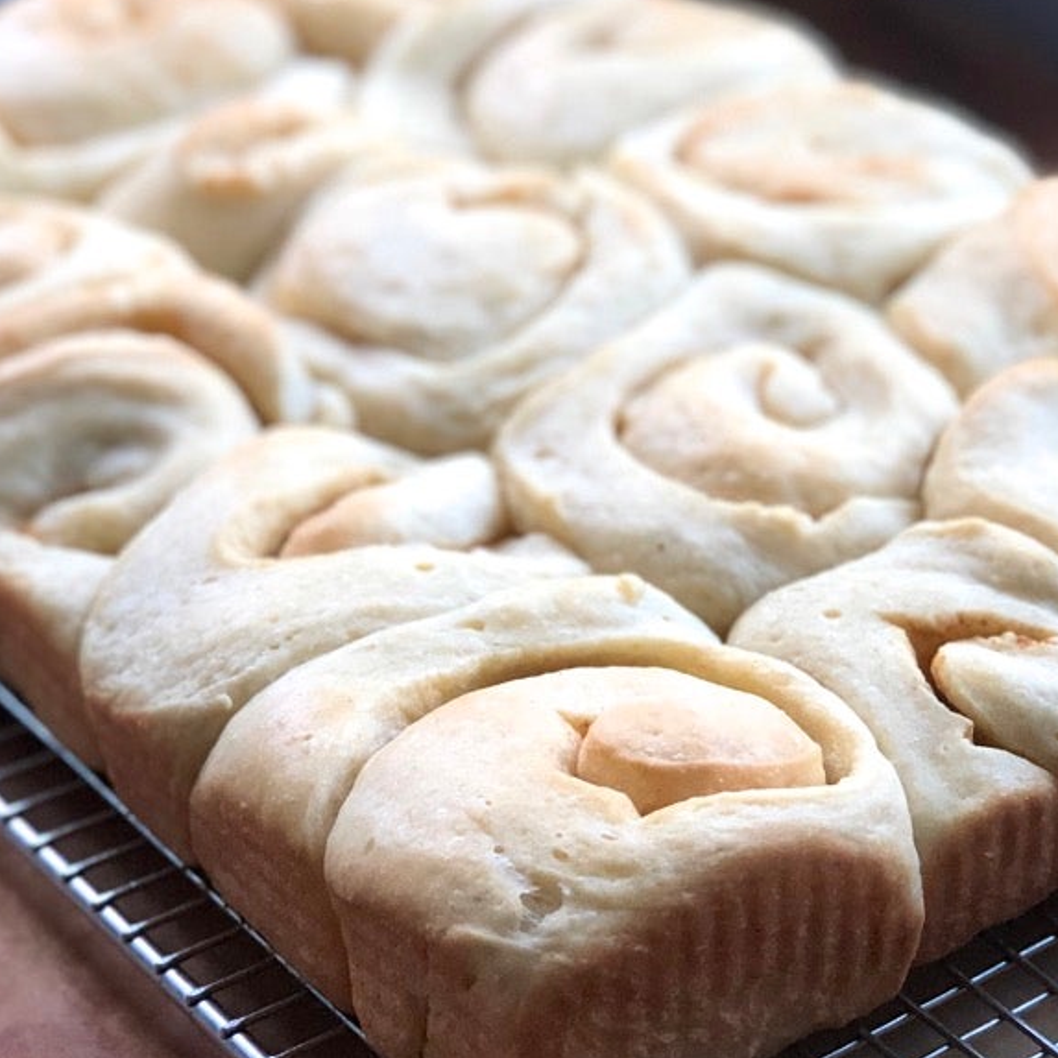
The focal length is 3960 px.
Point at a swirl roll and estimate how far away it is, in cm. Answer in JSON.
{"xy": [565, 850], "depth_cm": 53.3}
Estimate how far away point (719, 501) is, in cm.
60.8
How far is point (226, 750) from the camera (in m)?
0.574
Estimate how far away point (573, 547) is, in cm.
60.7
